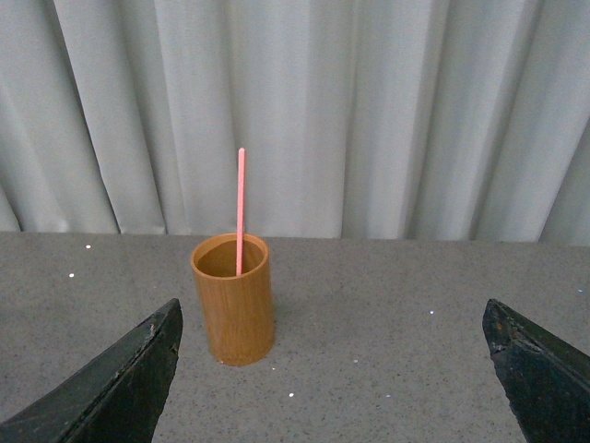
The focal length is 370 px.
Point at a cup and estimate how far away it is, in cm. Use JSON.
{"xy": [236, 302], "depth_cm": 36.6}
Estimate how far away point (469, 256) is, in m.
0.608
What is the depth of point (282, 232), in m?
0.662
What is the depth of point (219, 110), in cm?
53.7
